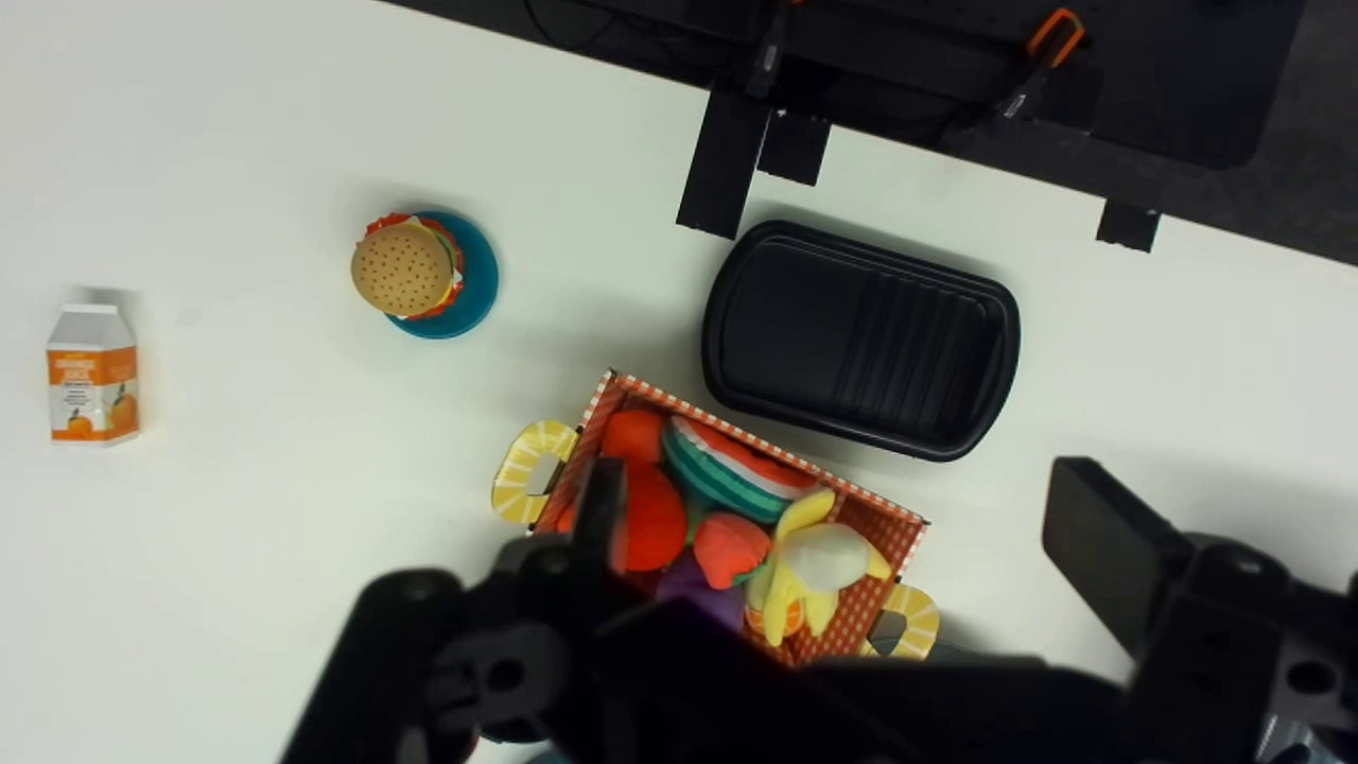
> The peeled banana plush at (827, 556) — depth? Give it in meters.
0.538 meters.
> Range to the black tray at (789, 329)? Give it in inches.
25.4 inches.
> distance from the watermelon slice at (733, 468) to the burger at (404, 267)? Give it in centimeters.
27.5 centimeters.
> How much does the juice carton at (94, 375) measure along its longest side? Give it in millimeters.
107 millimeters.
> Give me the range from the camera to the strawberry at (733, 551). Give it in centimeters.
54.6 centimeters.
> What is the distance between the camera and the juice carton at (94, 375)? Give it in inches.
22.5 inches.
